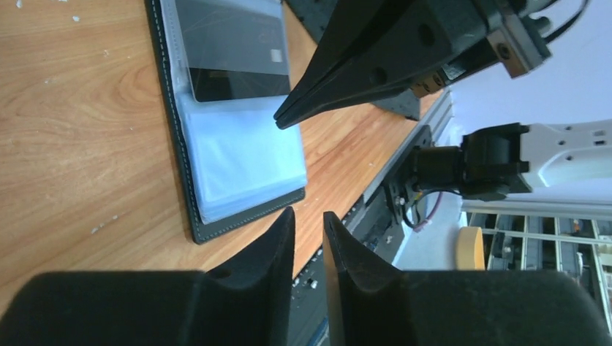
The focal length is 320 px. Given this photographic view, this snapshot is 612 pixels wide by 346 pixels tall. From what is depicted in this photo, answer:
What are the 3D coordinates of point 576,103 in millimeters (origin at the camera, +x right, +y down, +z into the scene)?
(513, -133, 585)

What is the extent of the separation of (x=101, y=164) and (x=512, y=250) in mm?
5408

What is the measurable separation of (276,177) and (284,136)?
0.032m

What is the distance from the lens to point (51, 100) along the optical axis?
0.129m

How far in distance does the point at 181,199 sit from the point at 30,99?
77 millimetres

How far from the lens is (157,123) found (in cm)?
16.5

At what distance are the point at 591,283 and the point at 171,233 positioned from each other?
504.3cm

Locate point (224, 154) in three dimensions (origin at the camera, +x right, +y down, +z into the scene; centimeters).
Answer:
(-4.8, -1.1, 18.6)

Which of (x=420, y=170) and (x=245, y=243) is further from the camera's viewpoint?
(x=420, y=170)

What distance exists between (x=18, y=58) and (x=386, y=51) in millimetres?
141

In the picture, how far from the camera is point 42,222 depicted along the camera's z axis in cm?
12.7

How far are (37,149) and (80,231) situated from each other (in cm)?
3.8

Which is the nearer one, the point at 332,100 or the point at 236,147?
the point at 332,100

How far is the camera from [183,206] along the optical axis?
0.577 ft

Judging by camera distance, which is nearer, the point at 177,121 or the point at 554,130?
the point at 177,121

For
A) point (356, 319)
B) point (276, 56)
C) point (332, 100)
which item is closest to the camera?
point (356, 319)

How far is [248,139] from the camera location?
202 mm

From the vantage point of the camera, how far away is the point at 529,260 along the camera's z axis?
4233mm

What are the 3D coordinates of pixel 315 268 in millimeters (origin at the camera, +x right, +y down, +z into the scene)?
(8, 85, 277)

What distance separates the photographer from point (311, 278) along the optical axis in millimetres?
273

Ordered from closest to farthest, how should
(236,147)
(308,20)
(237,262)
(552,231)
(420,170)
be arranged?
(237,262) < (236,147) < (308,20) < (420,170) < (552,231)

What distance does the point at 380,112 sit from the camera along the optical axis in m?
0.385

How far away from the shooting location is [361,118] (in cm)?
34.6
